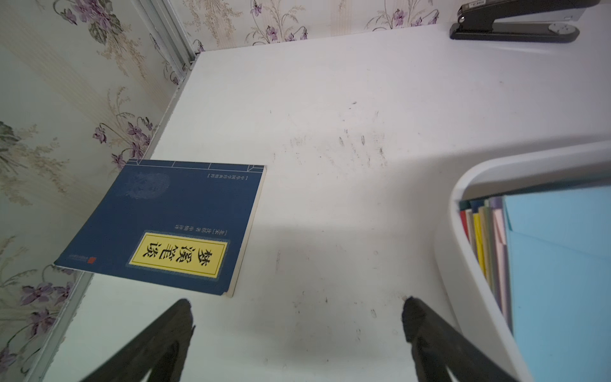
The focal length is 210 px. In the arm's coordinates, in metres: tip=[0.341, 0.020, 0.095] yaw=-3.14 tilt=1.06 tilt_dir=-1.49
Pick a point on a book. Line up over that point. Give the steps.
Book: pixel (165, 224)
Going straight down, the gripper lands at: (316, 322)
Gap right in the picture: about -0.153 m
Gap up in the picture: about 0.082 m
Picture right, in the arm's axes = (cos(yaw), sin(yaw)) = (cos(-3.14), sin(-3.14)) = (-1.000, -0.002)
Picture up, in the arm's axes = (-sin(yaw), cos(yaw)) = (0.002, -1.000)
Move = gap right * picture right + gap up * picture up = -0.153 * (-1.000, -0.002) + 0.082 * (0.002, -1.000) = (0.153, -0.082) m
Target = tip + move = (0.341, 0.020) + (0.153, -0.082) = (0.494, -0.062) m
Length of the move = sqrt(0.153^2 + (-0.082)^2) = 0.174 m
Already lined up (within 0.02 m)? 0.174 >= 0.02, so no
